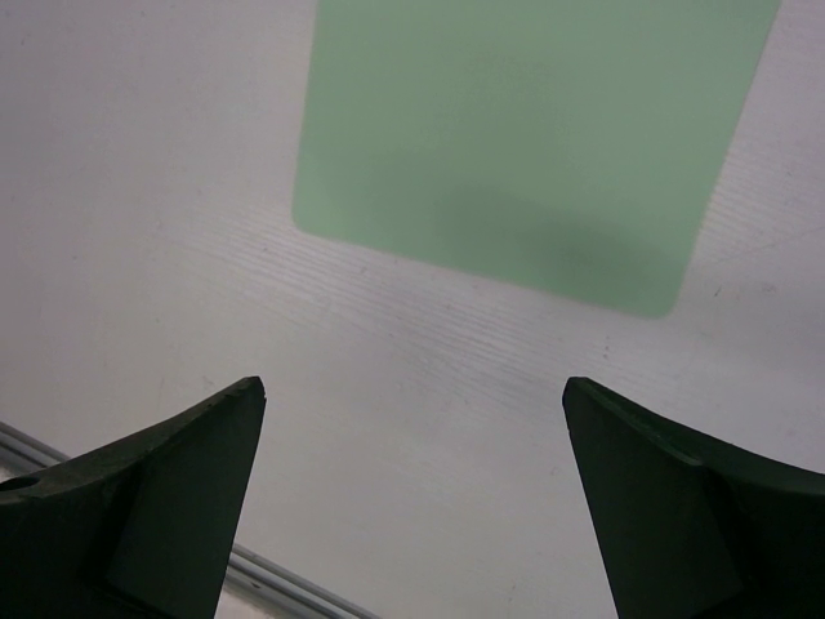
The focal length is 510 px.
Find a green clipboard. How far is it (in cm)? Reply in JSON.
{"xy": [516, 142], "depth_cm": 25.9}
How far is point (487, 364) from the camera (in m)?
0.289
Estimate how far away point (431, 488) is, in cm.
31.6
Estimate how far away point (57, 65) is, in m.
0.319
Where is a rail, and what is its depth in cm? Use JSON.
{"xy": [257, 566], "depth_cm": 36.8}
